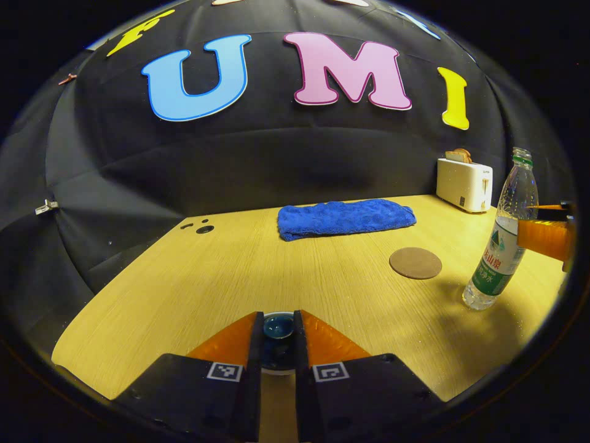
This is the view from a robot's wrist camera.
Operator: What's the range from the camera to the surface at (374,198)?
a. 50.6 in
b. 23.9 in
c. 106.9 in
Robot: b.
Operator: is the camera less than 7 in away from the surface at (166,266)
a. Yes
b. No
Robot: b.
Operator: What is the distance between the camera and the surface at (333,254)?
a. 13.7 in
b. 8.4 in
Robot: a.
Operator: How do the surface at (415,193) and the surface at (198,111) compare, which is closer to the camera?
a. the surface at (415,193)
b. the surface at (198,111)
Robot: b.
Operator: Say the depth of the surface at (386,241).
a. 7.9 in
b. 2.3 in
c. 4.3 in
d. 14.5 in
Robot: d.
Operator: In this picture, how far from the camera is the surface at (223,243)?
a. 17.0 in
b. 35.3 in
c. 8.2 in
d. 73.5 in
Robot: a.
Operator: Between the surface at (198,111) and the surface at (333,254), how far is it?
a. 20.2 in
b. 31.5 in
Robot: a.
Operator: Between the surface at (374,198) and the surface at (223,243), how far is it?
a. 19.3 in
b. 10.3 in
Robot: a.
